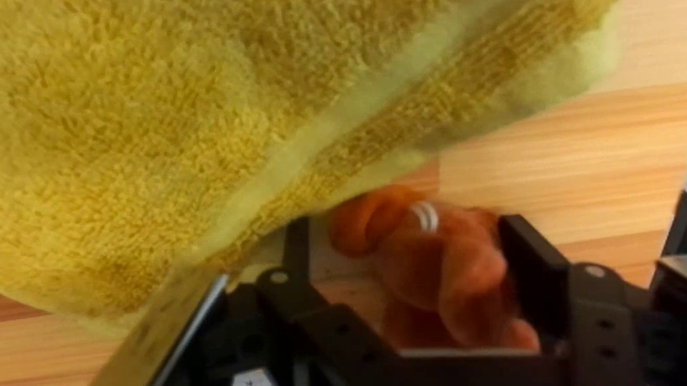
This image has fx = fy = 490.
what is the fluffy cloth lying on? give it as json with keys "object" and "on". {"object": "cloth", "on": "wood-look surface"}
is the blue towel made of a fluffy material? it's fluffy, but the towel is yellow, not blue
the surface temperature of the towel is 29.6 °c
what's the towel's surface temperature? 29.6 °c
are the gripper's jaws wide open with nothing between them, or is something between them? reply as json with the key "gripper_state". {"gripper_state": "something between the jaws"}
Could you estimate how far the spot at [168, 311] is from the camera (mm)? About 105 millimeters
